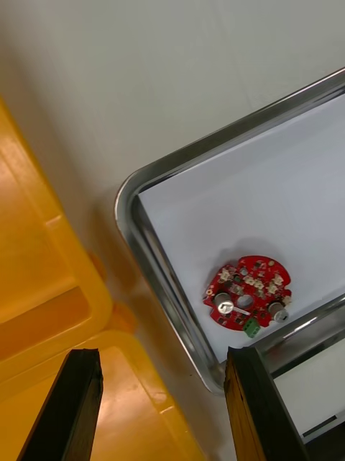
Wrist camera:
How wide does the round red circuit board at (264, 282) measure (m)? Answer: roughly 0.090 metres
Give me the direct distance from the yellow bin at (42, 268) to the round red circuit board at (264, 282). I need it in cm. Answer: About 22.0 centimetres apart.
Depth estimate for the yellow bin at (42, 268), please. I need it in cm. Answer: Maybe 26.4 centimetres.
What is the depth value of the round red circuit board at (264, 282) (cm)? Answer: Maybe 29.3 centimetres.
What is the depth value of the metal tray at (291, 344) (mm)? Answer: The depth is 311 millimetres.
